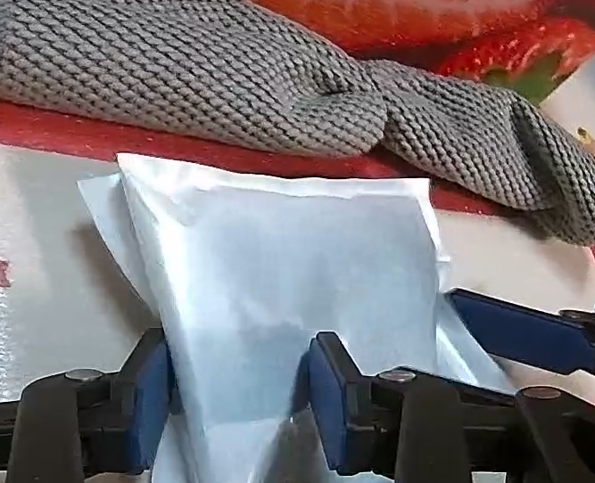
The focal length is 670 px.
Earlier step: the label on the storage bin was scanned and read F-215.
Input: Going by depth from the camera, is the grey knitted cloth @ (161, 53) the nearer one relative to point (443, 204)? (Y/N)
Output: Y
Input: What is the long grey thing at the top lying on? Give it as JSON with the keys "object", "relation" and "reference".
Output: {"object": "long grey thing", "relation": "on", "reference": "surface printed with strawberries"}
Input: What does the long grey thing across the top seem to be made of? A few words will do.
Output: Knitted fabric
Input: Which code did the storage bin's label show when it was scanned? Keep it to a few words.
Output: The code was F-215
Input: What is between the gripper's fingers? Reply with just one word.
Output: Packet
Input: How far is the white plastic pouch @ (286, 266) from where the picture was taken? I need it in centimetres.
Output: 17.0 cm
